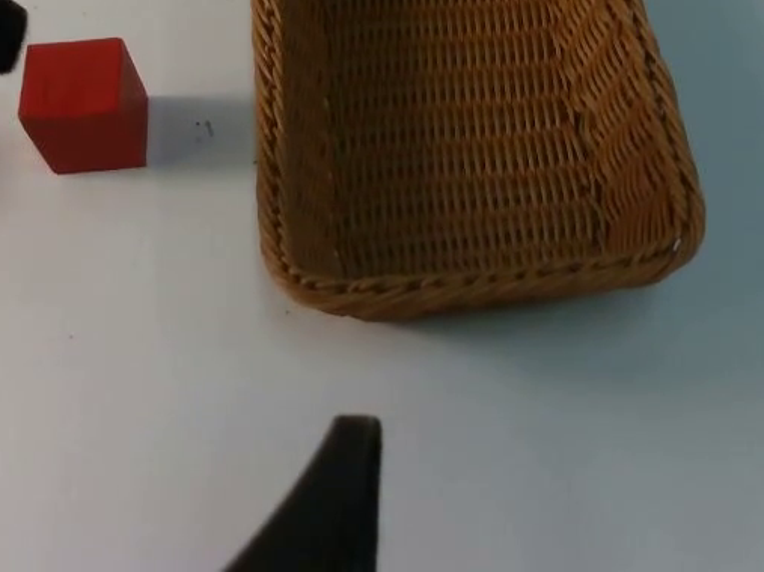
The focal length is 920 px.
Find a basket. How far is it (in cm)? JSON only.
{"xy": [473, 139], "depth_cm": 50.7}
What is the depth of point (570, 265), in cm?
39.5
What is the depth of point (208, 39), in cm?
55.1
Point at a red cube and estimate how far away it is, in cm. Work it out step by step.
Location: (82, 113)
Edge pixels: (18, 111), (147, 101)
Apparent span = √((147 - 18)² + (111 - 101)²) = 129 px
Physical span ≈ 7.1 cm
Depth = focal length · physical span / apparent span = 920 · 7.1 / 129 = 50.6 cm
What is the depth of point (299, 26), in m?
0.50
